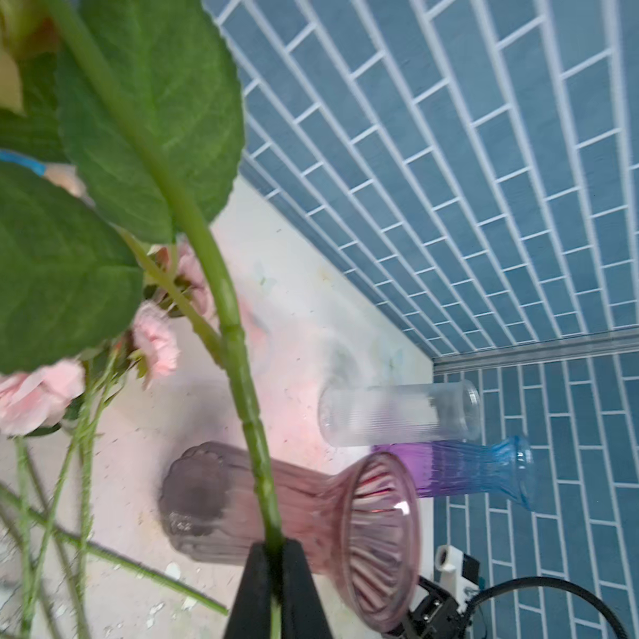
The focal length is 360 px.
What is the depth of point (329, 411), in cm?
54.7
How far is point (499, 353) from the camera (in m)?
0.84
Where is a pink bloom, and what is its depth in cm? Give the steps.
Position in the image: (154, 338)
Endpoints: (134, 347), (174, 335)
Size in the image = sqrt((174 - 134)^2 + (347 - 335)^2) = 42 px
Actual size ≈ 3.4 cm
Distance from the camera = focal length * actual size / size in the image = 360 * 3.4 / 42 = 29.1 cm
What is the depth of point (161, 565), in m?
0.35
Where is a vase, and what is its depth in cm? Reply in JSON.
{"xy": [452, 469], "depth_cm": 54.7}
